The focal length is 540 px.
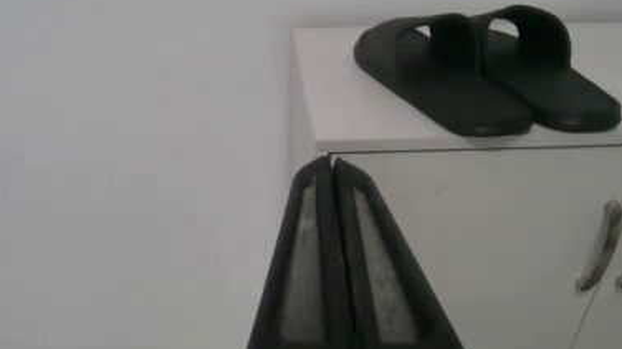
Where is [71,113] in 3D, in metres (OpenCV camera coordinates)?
(-0.258, -0.066, 0.571)

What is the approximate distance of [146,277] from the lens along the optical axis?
690 millimetres

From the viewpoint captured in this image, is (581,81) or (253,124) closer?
(581,81)

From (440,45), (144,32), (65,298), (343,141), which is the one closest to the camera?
(343,141)

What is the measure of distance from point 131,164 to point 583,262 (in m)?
0.461

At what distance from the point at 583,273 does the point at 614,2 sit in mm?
325

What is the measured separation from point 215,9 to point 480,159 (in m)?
0.316

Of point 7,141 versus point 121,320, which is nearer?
point 7,141

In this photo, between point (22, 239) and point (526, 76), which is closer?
point (526, 76)

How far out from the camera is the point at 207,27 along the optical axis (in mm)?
545

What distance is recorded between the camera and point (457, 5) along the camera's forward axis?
567 mm

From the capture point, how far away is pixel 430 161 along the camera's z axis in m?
0.347

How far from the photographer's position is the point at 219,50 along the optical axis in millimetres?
557

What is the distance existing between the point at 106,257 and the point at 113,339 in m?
0.150

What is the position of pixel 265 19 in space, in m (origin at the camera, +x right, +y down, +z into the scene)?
(-0.047, -0.156, 0.549)

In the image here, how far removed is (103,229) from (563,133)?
0.516 m

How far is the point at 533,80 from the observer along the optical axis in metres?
0.394

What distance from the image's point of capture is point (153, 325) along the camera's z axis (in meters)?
0.734

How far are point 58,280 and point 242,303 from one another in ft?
0.792

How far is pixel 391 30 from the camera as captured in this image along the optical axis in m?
0.445

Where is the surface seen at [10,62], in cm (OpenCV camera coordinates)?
(-30.6, -11.4, 53.8)

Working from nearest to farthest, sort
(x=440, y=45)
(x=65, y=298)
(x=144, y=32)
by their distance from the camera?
(x=440, y=45) < (x=144, y=32) < (x=65, y=298)

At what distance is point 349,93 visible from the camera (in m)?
0.394
